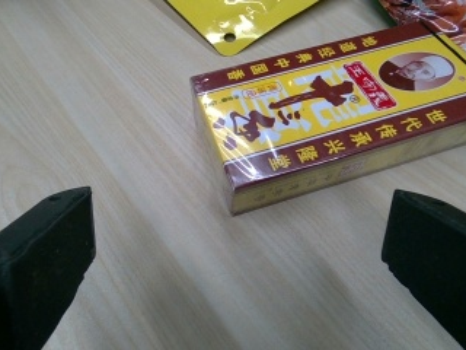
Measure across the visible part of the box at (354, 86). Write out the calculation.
Actual span ≈ 6.0 cm
Edge pixels: (341, 40), (378, 169)
Span in pixels = √((378 − 341)² + (169 − 40)²) = 134 px
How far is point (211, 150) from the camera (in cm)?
13.0
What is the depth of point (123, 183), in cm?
14.0
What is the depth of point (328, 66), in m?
0.136
